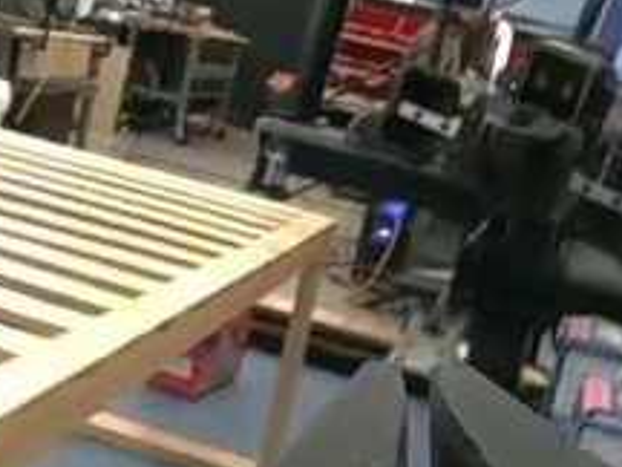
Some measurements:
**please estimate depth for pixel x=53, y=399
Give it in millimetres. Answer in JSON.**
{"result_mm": 233}

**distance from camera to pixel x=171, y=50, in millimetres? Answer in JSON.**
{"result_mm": 5053}

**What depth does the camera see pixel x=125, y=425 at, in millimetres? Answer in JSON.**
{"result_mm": 587}

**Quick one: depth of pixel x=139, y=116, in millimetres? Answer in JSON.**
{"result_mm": 5109}

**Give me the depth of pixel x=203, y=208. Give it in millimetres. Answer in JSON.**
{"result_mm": 483}

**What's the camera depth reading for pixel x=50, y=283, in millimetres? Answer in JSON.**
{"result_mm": 307}

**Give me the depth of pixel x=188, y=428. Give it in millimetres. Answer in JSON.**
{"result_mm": 616}

